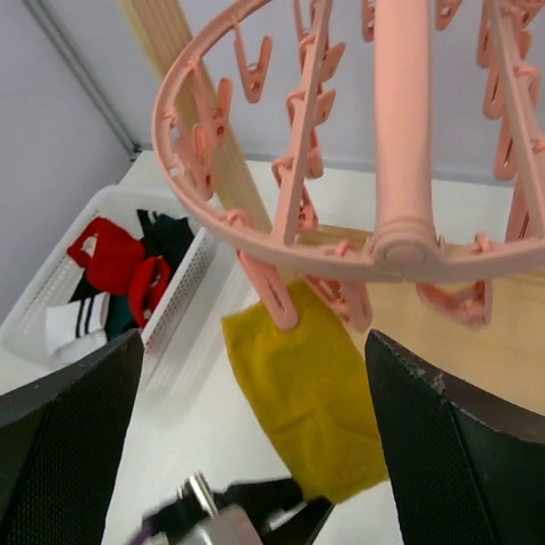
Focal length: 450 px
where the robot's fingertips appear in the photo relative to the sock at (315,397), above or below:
above
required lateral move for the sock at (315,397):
right
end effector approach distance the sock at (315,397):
4 cm
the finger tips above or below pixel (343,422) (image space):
above
